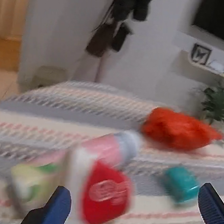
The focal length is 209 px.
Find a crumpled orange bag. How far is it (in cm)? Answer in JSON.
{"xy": [176, 131], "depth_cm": 33.1}
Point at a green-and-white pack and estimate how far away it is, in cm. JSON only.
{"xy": [30, 185], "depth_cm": 16.6}
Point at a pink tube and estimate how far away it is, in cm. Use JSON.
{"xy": [115, 148], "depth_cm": 25.4}
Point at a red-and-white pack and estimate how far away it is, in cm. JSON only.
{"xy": [101, 198], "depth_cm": 18.5}
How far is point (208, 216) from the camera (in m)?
0.099
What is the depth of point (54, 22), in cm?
140.2
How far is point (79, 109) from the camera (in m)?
0.360
